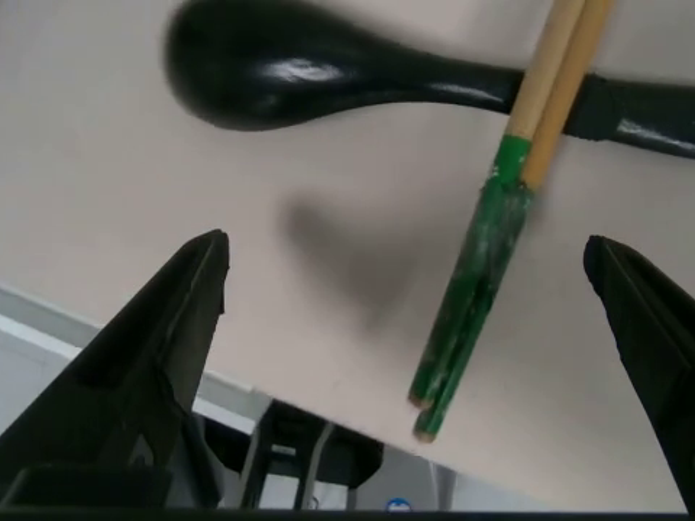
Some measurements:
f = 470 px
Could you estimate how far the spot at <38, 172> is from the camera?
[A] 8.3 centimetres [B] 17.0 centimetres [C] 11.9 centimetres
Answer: B
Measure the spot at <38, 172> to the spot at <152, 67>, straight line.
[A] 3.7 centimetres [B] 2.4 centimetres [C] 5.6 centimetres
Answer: C
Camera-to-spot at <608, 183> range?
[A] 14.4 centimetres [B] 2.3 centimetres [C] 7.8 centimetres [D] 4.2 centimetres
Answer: A
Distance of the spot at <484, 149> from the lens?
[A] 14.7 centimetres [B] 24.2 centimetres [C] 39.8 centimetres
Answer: A
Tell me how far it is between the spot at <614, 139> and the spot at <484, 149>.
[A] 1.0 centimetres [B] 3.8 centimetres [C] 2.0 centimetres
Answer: B
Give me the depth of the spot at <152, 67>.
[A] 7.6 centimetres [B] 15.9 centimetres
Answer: B
